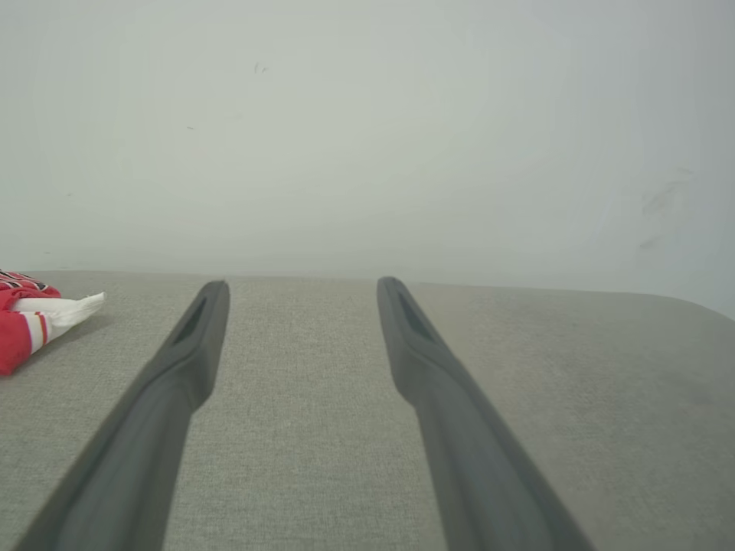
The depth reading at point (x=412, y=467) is 263 mm.
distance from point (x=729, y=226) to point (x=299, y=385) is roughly 931 mm
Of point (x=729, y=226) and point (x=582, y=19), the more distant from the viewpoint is point (x=729, y=226).
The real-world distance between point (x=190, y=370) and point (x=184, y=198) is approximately 593 mm.
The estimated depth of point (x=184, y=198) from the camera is 582 mm.
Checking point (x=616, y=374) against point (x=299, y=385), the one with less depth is point (x=299, y=385).
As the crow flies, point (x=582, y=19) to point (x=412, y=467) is 665 mm.
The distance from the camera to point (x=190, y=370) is 73 mm.
